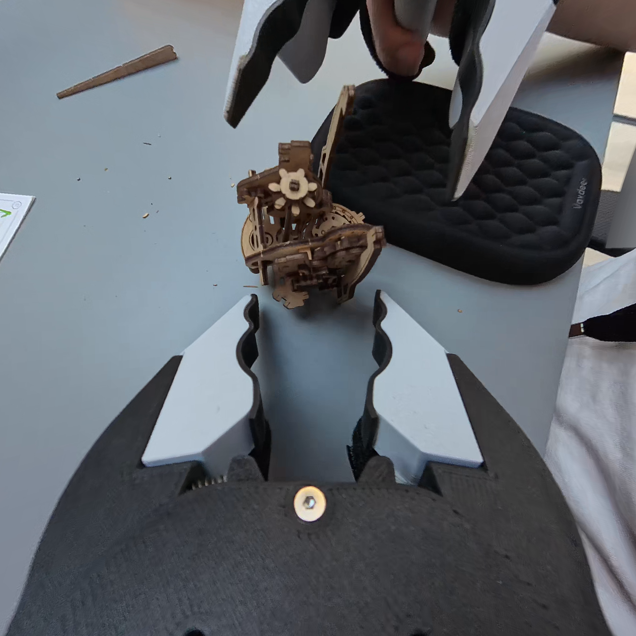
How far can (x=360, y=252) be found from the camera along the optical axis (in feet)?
0.36

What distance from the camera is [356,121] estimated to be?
18.3 centimetres

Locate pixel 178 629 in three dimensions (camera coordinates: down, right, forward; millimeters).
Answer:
(44, -20, 37)

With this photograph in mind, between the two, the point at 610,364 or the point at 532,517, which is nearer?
the point at 532,517

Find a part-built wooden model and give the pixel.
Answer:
[302,234]

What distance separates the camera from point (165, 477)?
0.191ft

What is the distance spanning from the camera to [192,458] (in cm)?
6.2

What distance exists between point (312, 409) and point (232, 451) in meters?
0.08

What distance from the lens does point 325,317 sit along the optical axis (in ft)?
0.52

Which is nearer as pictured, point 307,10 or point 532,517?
point 532,517

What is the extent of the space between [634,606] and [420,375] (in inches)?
6.61

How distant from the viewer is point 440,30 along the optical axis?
174mm

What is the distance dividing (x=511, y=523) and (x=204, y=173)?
0.24 metres

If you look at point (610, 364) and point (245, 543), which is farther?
point (610, 364)

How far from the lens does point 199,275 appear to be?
169 millimetres

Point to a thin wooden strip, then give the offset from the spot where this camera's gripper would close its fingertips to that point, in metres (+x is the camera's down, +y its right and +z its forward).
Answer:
[117, 72], offset (-0.195, -0.170, 0.074)

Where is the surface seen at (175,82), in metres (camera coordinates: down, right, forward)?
(-0.200, -0.122, 0.228)

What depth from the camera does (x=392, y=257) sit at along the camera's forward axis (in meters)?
0.17

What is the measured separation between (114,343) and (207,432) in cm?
12.8
